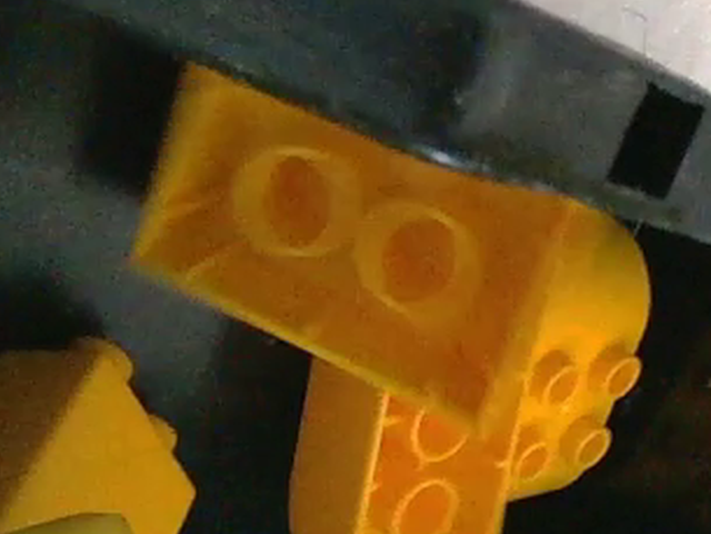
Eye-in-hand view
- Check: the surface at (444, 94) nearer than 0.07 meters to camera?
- Yep.
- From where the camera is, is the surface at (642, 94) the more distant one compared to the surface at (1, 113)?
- Nope.
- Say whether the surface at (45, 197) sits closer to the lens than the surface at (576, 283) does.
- Yep.
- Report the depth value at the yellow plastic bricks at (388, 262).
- 0.108 meters.
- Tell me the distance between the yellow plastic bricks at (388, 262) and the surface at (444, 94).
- 0.056 meters.
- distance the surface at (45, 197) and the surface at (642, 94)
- 0.084 meters.
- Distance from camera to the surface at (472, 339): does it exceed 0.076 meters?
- Yep.
